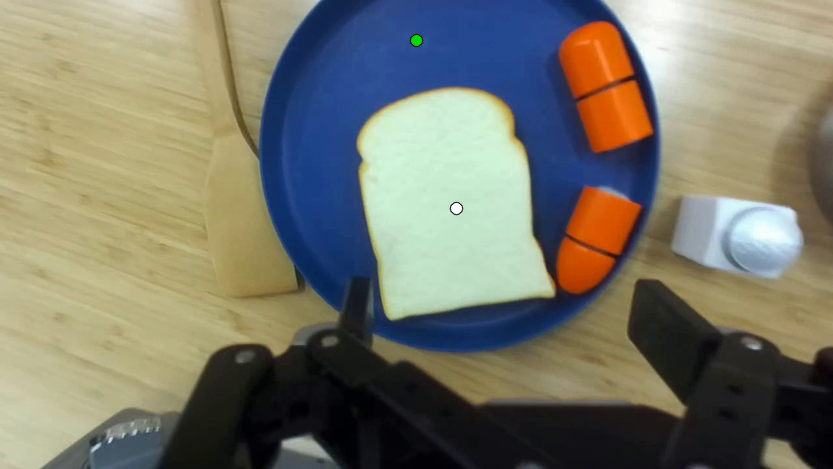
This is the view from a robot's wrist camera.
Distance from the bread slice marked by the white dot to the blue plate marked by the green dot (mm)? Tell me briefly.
108 mm
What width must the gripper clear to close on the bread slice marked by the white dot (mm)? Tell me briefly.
About 102 mm, judging by the image.
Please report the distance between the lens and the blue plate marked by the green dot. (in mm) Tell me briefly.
Depth: 297 mm.
